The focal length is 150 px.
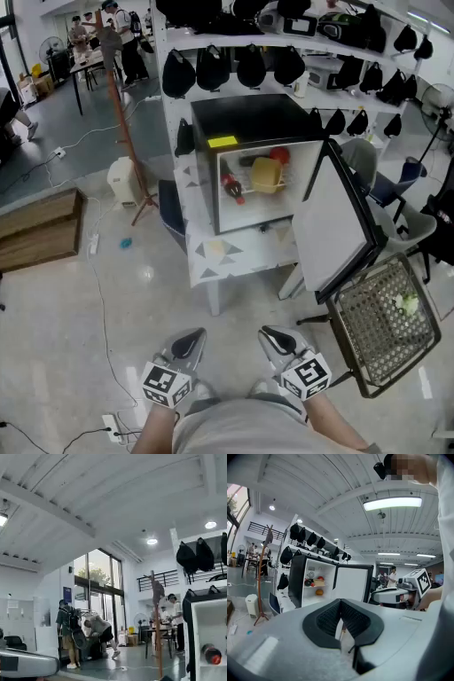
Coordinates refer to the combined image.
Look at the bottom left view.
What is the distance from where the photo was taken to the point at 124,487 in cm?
197.9

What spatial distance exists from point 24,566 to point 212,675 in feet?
12.91

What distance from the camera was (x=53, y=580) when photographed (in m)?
3.96

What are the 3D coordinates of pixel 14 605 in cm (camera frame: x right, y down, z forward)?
(-198.7, 63.3, 257.0)

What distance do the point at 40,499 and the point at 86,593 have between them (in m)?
3.77

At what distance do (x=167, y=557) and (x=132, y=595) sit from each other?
2359mm

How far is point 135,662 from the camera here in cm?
278.7

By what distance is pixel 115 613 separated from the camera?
595.5 cm

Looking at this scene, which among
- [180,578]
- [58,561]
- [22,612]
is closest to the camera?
[180,578]

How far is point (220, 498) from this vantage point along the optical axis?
1.77 meters

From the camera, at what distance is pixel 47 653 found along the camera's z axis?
2611mm

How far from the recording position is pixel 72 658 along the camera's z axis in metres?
2.70

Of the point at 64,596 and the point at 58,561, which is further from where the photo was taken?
the point at 64,596

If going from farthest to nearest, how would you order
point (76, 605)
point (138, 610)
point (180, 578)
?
point (138, 610)
point (76, 605)
point (180, 578)

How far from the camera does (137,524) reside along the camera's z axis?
7.965 ft

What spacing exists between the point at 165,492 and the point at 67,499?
1.32m

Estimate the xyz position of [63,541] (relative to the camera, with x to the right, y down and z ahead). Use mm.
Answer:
(-984, -538, 2990)

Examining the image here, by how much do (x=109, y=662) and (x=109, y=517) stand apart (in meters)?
3.00

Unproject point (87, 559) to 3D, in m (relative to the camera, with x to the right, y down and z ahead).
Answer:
(-0.984, -0.333, 5.818)

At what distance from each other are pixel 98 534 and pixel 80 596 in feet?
9.20

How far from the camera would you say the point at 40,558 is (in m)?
3.50

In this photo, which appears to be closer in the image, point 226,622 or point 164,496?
point 226,622

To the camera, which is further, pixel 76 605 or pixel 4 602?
pixel 76 605
